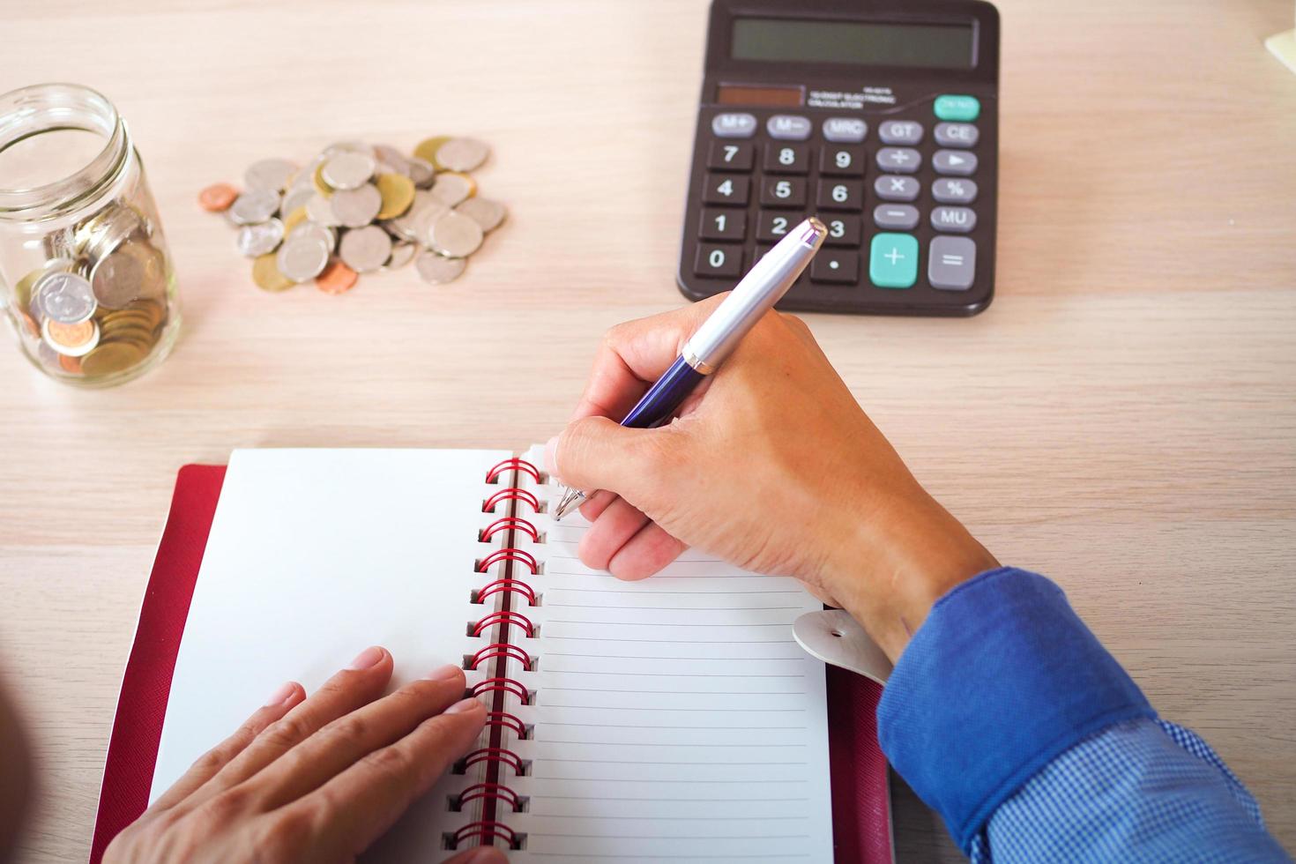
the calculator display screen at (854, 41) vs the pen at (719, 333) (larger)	the pen
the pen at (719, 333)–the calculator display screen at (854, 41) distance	23.1 centimeters
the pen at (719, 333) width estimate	1.2 centimeters
